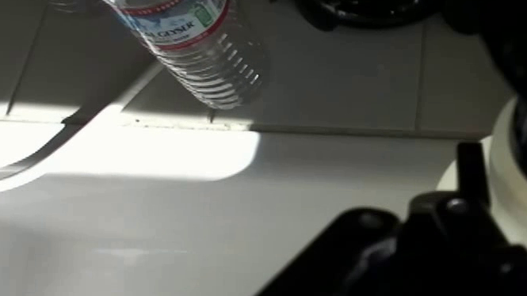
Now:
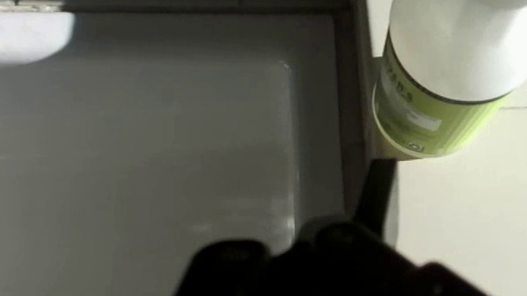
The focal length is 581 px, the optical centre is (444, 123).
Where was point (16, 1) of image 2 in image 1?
[211, 119]
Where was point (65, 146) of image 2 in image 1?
[238, 247]
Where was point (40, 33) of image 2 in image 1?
[227, 152]
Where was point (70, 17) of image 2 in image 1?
[256, 136]
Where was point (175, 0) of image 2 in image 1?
[354, 122]
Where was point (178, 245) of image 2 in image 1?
out of view
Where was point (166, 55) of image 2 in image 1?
[339, 180]
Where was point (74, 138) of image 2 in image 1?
[246, 241]
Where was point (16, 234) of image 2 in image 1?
out of view
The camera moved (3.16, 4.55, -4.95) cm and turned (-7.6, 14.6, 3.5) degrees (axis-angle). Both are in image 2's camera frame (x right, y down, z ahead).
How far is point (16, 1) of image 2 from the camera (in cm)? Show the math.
Same point in image 1: (211, 119)
Lens distortion: small
Without the rotation = (211, 119) rotated by (7.6, -14.6, -3.5) degrees = (9, 56)
Parallax in y = 56 - 1 = 55 px
Pixels from centre = 56 - 123 = -67 px
Depth = (focal length × move down - pixels from centre × move ahead) / parallax = (581 × 4.55 - (-67) × (-4.95)) / 55 = (2643.55 - 331.65) / 55 = 2311.9 / 55 = 42.0 cm
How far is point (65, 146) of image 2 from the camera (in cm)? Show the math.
Same point in image 1: (238, 247)
Lens distortion: small
Without the rotation = (238, 247) rotated by (7.6, -14.6, -3.5) degrees = (65, 197)
Parallax in y = 197 - 146 = 51 px
Pixels from centre = 197 - 123 = 74 px
Depth = (focal length × move down - pixels from centre × move ahead) / parallax = (581 × 4.55 - 74 × (-4.95)) / 51 = (2643.55 - (-366.3)) / 51 = 3009.85 / 51 = 59.0 cm
